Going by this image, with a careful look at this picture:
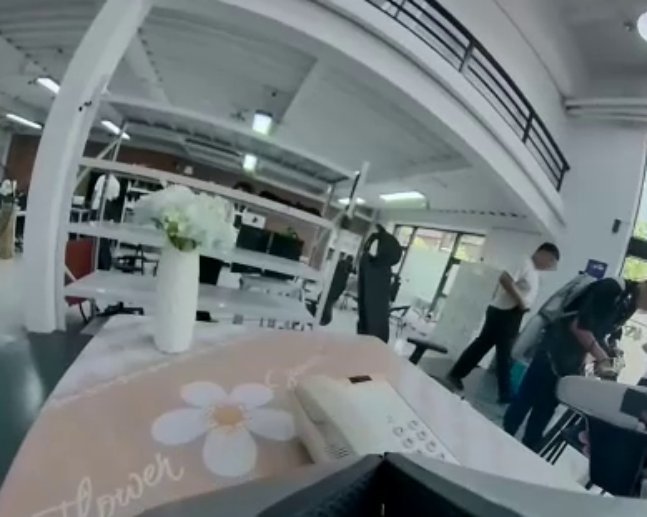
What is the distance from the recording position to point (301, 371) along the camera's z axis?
43.3 cm

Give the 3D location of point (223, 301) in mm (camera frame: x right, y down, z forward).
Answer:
(-784, 309, 1961)

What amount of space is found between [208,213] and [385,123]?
3043 mm

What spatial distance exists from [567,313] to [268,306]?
213.3 cm

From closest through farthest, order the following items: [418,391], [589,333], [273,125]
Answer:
[418,391] → [589,333] → [273,125]

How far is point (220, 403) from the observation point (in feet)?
0.98

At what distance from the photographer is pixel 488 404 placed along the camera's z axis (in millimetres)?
1877

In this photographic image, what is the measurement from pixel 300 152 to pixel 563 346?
210.0 centimetres

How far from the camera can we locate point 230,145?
2.14 m

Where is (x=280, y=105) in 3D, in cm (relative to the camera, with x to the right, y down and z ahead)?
(-59.1, -193.0, 317.2)

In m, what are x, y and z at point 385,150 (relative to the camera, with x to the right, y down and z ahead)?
(0.799, -1.545, 3.493)

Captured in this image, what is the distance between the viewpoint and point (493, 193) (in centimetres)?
321.8

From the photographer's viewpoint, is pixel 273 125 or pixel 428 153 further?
pixel 273 125

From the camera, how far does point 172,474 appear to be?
17.3cm

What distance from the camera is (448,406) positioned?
1.258 ft

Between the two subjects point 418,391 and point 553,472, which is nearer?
point 553,472

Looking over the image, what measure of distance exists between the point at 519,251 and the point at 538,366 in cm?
292.5

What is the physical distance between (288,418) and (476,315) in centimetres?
386.5

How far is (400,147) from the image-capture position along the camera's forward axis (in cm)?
325.8

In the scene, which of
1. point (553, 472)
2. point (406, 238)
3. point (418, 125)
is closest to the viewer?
point (553, 472)

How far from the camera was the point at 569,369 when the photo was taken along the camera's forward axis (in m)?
0.88

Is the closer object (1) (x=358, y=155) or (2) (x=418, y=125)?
(2) (x=418, y=125)

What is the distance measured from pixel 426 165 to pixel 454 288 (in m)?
2.03
